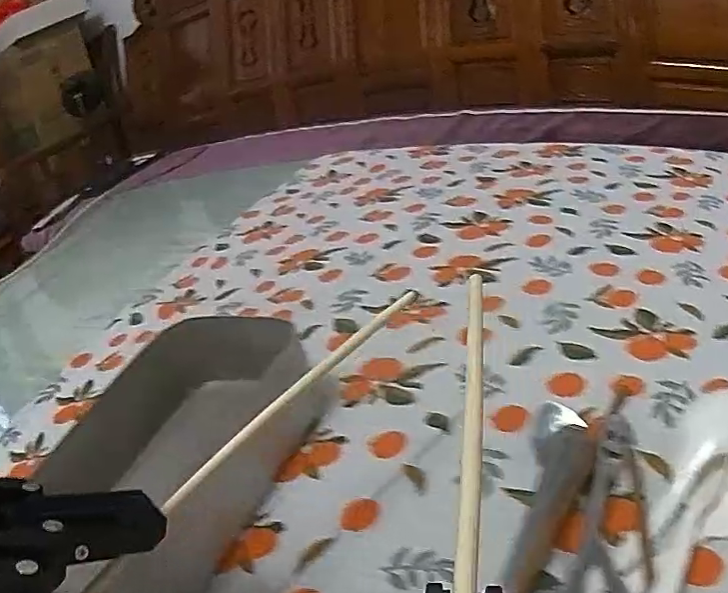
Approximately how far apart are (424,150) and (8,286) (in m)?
0.68

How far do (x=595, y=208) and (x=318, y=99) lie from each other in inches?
48.61

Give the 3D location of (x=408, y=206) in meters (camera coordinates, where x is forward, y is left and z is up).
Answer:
(0.616, -0.043, 0.091)

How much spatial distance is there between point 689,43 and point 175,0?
4.928 feet

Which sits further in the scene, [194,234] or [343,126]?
[343,126]

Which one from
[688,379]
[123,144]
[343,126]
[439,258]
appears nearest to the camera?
[688,379]

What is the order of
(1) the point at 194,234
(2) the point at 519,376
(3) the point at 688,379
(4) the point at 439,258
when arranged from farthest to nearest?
(1) the point at 194,234 > (4) the point at 439,258 > (2) the point at 519,376 > (3) the point at 688,379

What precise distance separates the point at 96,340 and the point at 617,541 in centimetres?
51.1

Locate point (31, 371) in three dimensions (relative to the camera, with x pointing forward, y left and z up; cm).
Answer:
(58.6, 35.5, -5.7)

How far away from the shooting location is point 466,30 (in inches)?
52.55

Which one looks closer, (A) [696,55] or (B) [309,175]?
(B) [309,175]

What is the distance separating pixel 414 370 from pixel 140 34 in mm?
2003

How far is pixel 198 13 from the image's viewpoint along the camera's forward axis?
1.75 m

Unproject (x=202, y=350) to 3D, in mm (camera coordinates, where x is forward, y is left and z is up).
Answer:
(416, 112, -33)

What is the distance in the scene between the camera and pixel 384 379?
381 millimetres

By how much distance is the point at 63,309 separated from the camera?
0.71 m

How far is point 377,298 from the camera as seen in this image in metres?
0.47

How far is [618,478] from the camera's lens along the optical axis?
0.868 ft

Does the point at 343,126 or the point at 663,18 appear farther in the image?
the point at 343,126

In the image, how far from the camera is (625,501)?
0.25 metres

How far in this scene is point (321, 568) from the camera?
0.27 meters

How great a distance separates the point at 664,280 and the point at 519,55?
1.04m

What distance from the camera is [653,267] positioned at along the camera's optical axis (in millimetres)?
415
